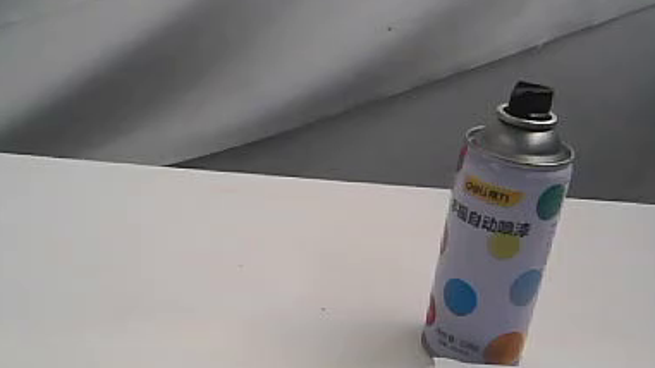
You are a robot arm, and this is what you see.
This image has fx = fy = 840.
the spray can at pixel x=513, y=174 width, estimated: 6cm.
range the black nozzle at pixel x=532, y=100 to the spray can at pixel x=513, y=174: 4cm.
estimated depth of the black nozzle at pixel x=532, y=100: 43cm.
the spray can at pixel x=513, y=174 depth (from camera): 43cm.
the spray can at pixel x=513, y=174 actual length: 16cm.
